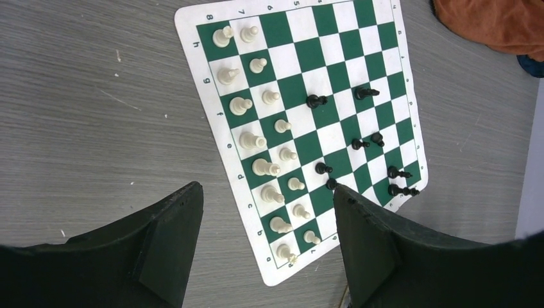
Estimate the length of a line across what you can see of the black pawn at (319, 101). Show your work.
Real span ≈ 2.6 cm
Edges: (306, 101), (327, 101)
Span in the image = 327 − 306 = 21 px
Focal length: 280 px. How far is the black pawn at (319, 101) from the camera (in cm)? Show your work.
Distance = focal length × real span / span in the image = 280 × 2.6 / 21 = 34.7 cm
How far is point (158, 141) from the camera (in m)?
0.275
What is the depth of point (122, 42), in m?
0.254
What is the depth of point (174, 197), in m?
0.117
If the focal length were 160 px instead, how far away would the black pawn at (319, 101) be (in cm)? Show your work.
Distance = focal length × real span / span in the image = 160 × 2.6 / 21 = 19.8 cm
